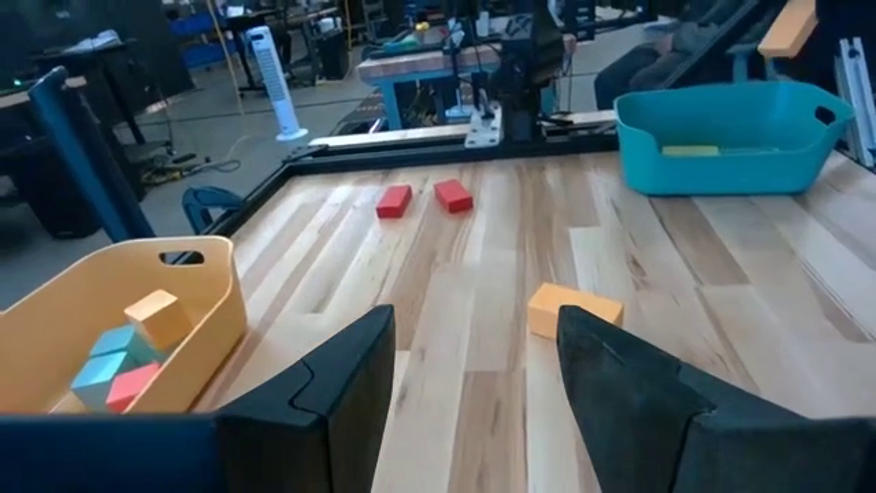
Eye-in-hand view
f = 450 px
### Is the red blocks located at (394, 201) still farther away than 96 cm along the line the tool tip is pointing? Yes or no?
No

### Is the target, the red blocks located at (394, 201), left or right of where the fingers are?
Left

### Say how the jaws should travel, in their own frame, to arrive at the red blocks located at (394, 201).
Left by 6.7 cm; down by 7.3 cm; forward by 42.7 cm

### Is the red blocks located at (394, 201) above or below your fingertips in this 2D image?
Above

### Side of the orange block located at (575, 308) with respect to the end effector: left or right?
Right

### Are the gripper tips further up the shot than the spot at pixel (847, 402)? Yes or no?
Yes

